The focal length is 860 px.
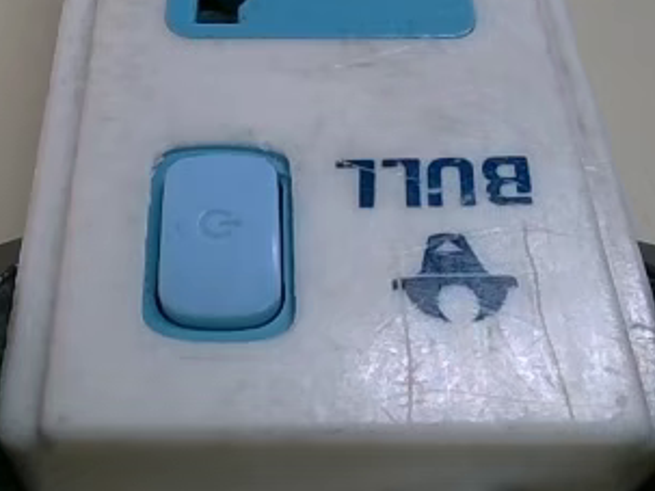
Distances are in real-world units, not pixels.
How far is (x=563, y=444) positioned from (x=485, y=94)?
3.4 centimetres

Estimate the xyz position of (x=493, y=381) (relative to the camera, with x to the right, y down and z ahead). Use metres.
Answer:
(0.013, 0.011, 0.072)

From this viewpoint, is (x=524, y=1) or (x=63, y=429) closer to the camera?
(x=63, y=429)

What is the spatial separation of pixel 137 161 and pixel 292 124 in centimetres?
1.6

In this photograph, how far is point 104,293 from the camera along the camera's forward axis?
0.235 ft

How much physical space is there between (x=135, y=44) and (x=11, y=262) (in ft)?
0.09

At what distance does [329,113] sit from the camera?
8.4 centimetres

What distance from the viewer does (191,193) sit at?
77mm

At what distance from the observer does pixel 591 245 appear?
0.08 meters

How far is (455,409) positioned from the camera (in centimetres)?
7.0

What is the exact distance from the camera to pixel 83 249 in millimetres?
74

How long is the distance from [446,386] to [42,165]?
42mm

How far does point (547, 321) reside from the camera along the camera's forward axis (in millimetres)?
75

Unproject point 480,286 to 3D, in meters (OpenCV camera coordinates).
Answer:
(0.013, 0.003, 0.075)

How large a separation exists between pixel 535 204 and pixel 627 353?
15 millimetres

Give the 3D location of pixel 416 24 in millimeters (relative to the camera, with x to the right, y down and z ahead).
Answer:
(9, -23, 91)

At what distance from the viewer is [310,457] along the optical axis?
0.07m

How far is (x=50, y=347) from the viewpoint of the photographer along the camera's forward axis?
0.227 feet
